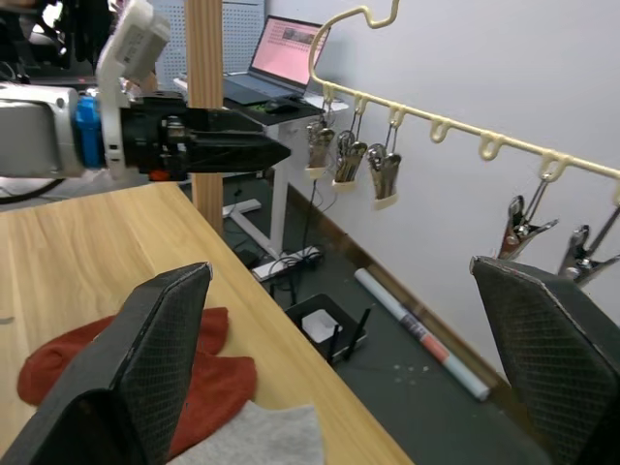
Give the depth of point <30, 267> relative to the camera. Use millimeters. Format: JSON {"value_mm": 478}
Please tell me whether point <158, 381> or point <241, 376> is farther from the camera. Format: JSON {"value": "point <241, 376>"}
What's the camera's distance to point <45, 356>? Use millimeters. Format: JSON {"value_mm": 358}
How far does point <458, 382> sit from point <30, 267>? Use millimeters. Format: JSON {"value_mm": 1148}
Can you tell how far point <55, 224> is from the camera? Use millimeters. Format: JSON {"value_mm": 558}
Point <169, 284> is how far from the camera? Use millimeters. Format: JSON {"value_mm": 84}
